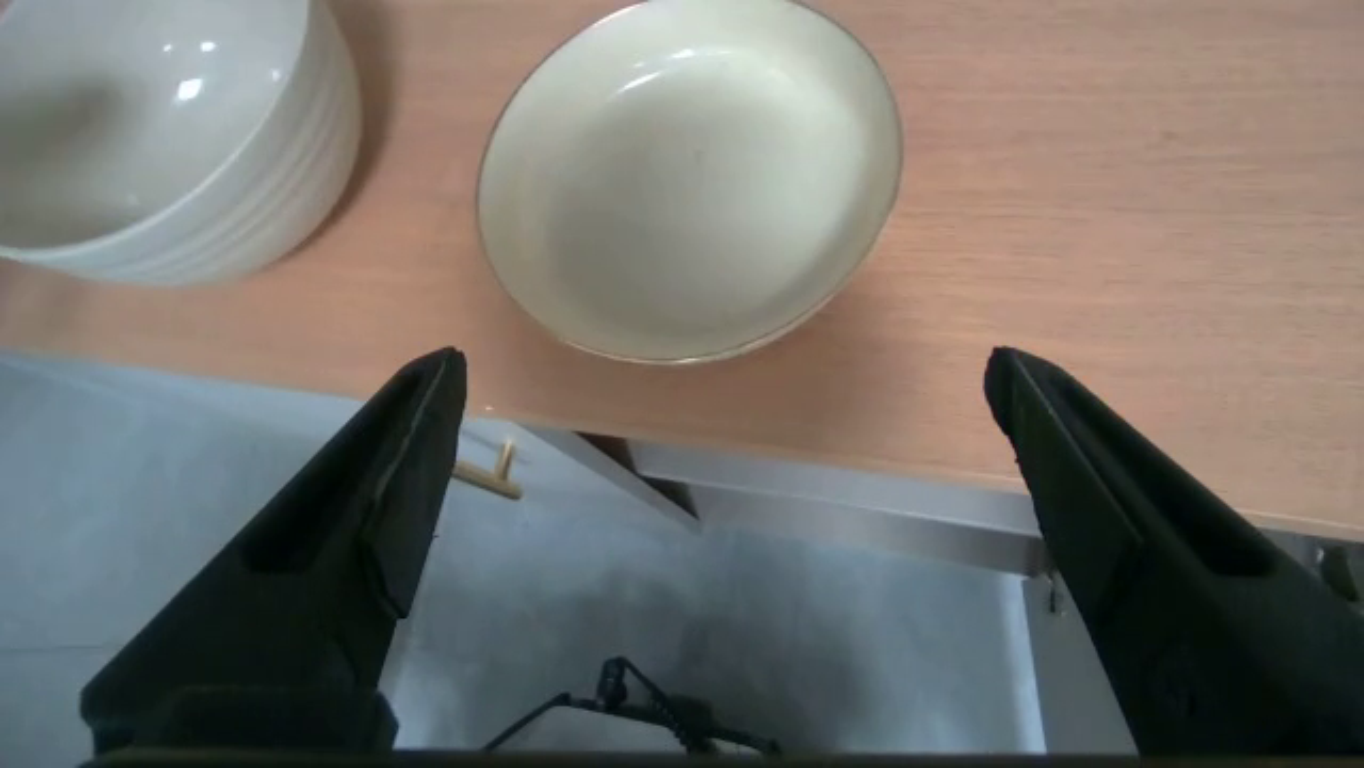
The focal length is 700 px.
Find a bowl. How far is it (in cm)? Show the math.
Location: (689, 178)
Edges: (480, 181), (898, 181)
Size in pixels = 898 - 480 = 418 px
Physical size ≈ 14.6 cm
Distance from the camera = focal length * physical size / size in pixels = 700 * 14.6 / 418 = 24.4 cm
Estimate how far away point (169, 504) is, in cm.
63.4
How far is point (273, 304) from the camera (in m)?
0.291
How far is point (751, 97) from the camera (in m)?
0.262
